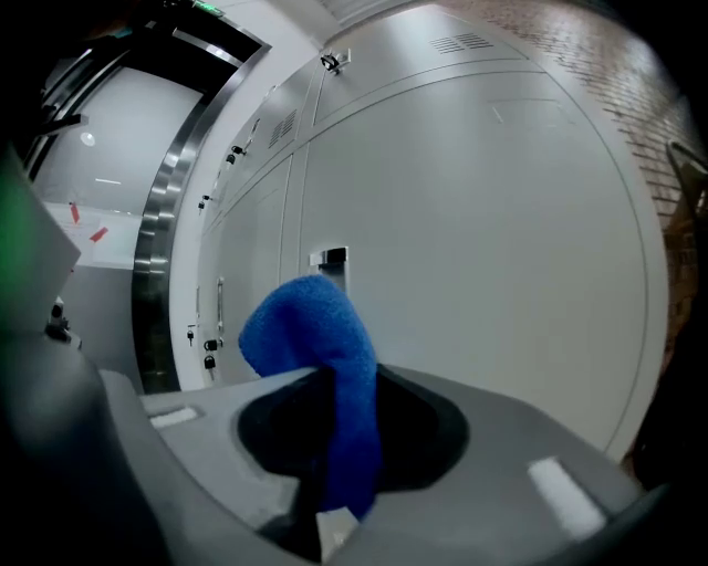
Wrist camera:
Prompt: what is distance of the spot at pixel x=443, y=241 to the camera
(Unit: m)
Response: 0.092 meters or so.

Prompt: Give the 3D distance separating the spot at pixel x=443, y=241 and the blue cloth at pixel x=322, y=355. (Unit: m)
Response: Roughly 0.100 meters in a straight line.

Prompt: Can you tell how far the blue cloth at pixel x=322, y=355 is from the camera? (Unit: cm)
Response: The blue cloth at pixel x=322, y=355 sits about 9.5 centimeters away.

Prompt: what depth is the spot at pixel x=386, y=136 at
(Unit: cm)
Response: 11.4 centimeters.

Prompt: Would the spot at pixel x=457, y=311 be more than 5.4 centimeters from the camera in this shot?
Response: Yes.

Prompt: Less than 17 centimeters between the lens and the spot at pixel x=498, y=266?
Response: Yes.

